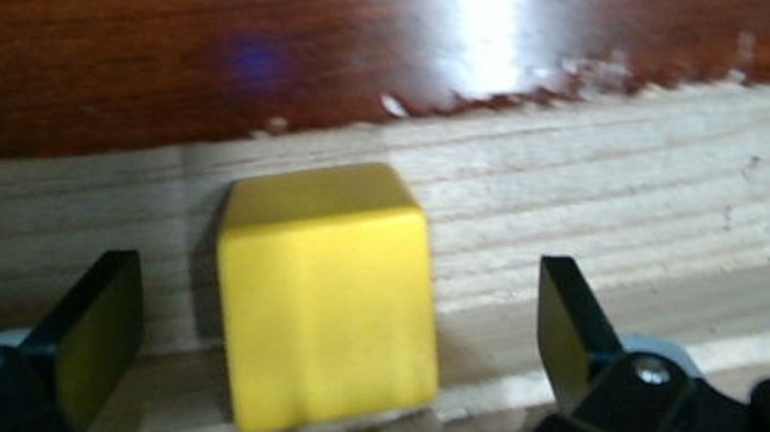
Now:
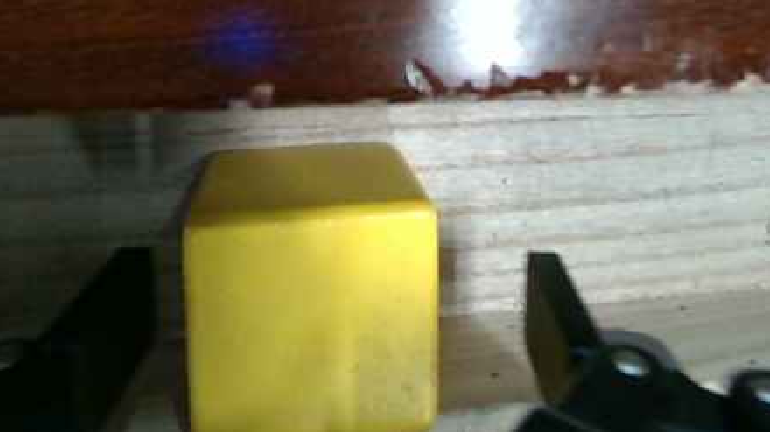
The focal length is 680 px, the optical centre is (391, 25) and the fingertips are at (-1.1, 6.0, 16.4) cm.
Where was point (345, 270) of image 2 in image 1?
[350, 268]
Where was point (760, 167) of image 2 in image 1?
[713, 162]
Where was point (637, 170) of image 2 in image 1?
[605, 172]
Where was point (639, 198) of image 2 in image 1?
[609, 196]
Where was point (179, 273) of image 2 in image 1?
[217, 286]
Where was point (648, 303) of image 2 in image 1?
[624, 289]
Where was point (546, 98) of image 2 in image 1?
[520, 114]
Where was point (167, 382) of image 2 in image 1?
[208, 380]
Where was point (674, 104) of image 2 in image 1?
[632, 111]
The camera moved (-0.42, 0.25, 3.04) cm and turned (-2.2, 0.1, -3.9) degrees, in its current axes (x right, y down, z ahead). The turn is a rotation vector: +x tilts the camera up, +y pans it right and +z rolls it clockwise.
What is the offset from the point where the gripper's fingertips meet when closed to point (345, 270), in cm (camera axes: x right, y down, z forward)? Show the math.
Same point in image 1: (350, 268)
Lens distortion: small
With the camera's turn undone = (350, 268) rotated by (2.2, -0.1, 3.9) degrees = (334, 236)
Shift in y = 236 - 270 = -34 px
Pixels from centre = 236 - 25 = 211 px
Depth = (focal length * move down - pixels from centre * move ahead) / shift = (680 * 0.25 - 211 * 3.04) / (-34) = (170 - 641.44) / (-34) = -471.44 / (-34) = 13.9 cm
Right of the camera = (x - centre x) * depth / focal length = (345 - 391) * 13.9 / 680 = -0.9 cm
Down from the camera = (y - centre y) * depth / focal length = (270 - 25) * 13.9 / 680 = 5.0 cm
Offset = (right, down, depth) - fingertips = (-0.9, 5.0, 13.9) - (-1.1, 6.0, 16.4) = (0.2, -1.0, -2.5) cm
Between the fingers? maybe
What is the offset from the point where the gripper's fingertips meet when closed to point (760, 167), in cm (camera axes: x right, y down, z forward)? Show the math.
Same point in image 1: (713, 162)
Lens distortion: small
With the camera's turn undone = (713, 162) rotated by (2.2, -0.1, 3.9) degrees = (700, 156)
Shift in x = 700 - 760 = -60 px
Pixels from centre = 700 - 391 = 309 px
Depth = (focal length * move right - pixels from centre * move ahead) / shift = (680 * (-0.42) - 309 * 3.04) / (-60) = (-285.6 - 939.36) / (-60) = -1224.96 / (-60) = 20.4 cm
Right of the camera = (x - centre x) * depth / focal length = (760 - 391) * 20.4 / 680 = 11.1 cm
Down from the camera = (y - centre y) * depth / focal length = (167 - 25) * 20.4 / 680 = 4.3 cm
Offset = (right, down, depth) - fingertips = (11.1, 4.3, 20.4) - (-1.1, 6.0, 16.4) = (12.2, -1.7, 4.0) cm
Between the fingers? no
